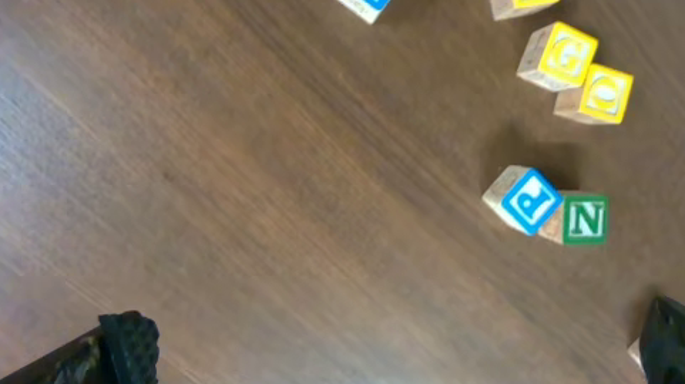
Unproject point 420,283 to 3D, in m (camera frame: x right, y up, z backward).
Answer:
(0.051, -0.059, -0.300)

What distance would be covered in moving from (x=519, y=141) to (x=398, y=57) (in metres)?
0.097

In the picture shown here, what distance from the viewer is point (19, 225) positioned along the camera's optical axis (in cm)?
27.9

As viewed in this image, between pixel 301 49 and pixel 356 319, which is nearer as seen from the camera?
pixel 301 49

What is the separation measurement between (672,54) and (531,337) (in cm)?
22.0

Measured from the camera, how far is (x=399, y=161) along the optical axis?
29.0 cm

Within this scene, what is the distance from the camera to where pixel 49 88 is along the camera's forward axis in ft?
0.893

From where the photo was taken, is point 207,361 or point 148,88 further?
point 207,361

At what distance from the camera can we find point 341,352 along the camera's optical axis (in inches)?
11.85

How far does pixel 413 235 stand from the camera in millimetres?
296

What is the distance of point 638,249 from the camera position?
1.013 ft

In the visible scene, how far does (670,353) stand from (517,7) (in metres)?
0.230

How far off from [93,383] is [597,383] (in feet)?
1.127

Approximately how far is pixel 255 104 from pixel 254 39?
3.9 cm

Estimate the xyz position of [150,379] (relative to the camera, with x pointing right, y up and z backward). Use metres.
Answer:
(-0.037, -0.036, -0.095)

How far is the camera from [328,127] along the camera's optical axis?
285 mm

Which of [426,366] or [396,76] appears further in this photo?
[426,366]

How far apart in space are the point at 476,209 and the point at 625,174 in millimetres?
111

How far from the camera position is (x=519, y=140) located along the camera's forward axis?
29.4 centimetres

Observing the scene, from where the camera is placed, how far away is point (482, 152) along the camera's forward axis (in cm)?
29.3

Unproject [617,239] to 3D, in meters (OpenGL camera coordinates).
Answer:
(0.192, -0.034, -0.307)
